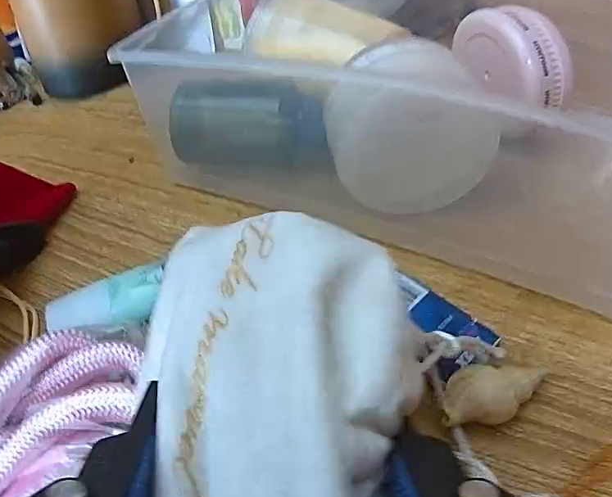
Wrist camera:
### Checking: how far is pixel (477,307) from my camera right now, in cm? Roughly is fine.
Maybe 18cm.

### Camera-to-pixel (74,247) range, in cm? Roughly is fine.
I'd say 22cm.

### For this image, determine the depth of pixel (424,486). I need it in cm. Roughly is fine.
The depth is 8cm.

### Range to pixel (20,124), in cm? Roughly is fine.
It's roughly 32cm from the lens.

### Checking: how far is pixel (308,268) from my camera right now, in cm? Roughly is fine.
Roughly 10cm.

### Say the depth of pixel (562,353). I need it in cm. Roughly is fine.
Around 16cm.

